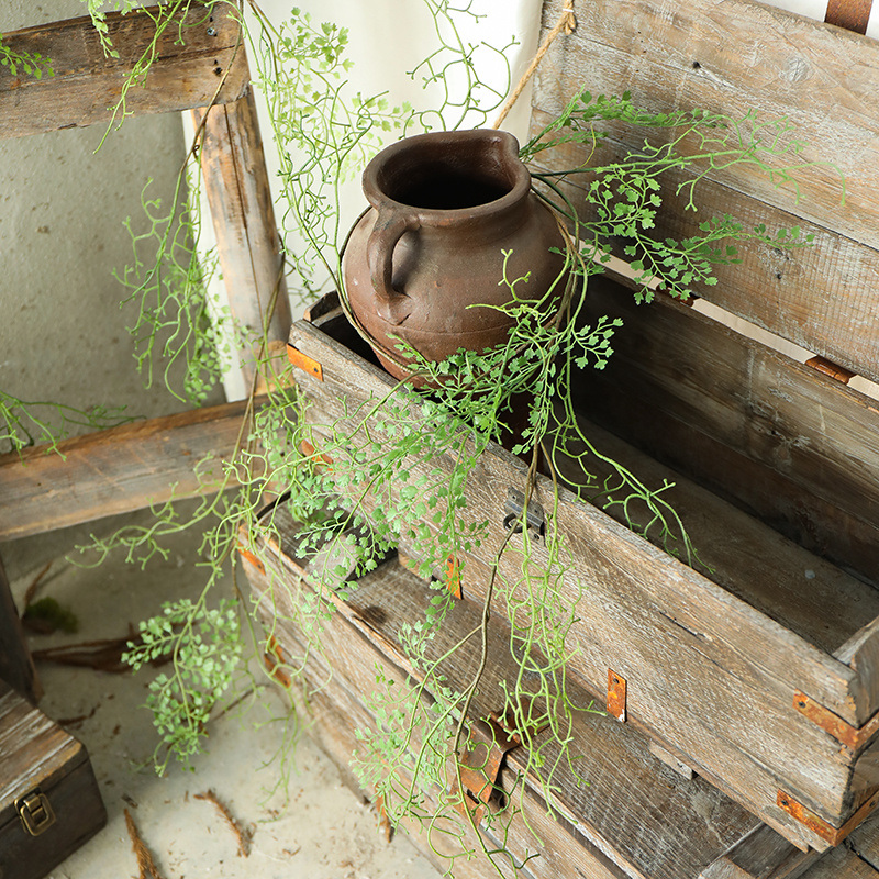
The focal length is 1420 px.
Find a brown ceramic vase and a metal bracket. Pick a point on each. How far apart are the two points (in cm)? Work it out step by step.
Brown ceramic vase: pixel (446, 244), depth: about 119.4 cm
Metal bracket: pixel (481, 765), depth: about 125.4 cm
Difference in the image plane: about 45.2 cm
Depth difference = 125.4 - 119.4 = 6.0 cm
Total distance = sqrt(difference in the image plane^2 + depth difference^2) = sqrt(45.2^2 + 6.0^2) = 45.6 cm
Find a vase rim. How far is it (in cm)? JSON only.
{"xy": [451, 142], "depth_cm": 127.9}
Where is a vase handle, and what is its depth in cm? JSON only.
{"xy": [385, 260], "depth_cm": 117.7}
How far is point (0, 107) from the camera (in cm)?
130.6
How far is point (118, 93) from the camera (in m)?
1.332
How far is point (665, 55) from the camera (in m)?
1.305
